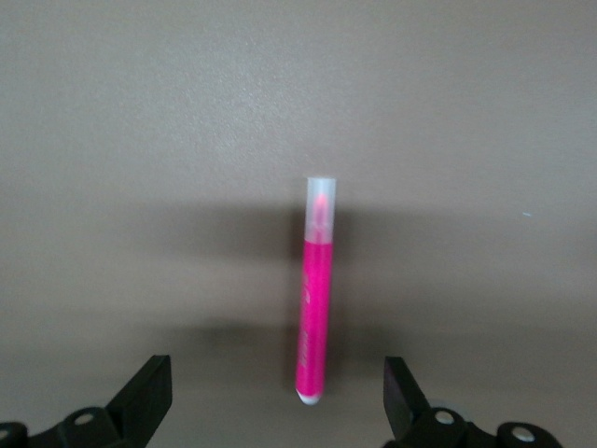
[request] Can you tell how far the spot at (317,418) is from the camera?
[reply] 22.6cm
[request] Please compute the straight-line distance between the spot at (292,419) and the spot at (175,250).
[reply] 12.8cm
[request] What is the true 3D distance from the spot at (149,391) to the pink marker at (315,303)?
[reply] 9.8cm
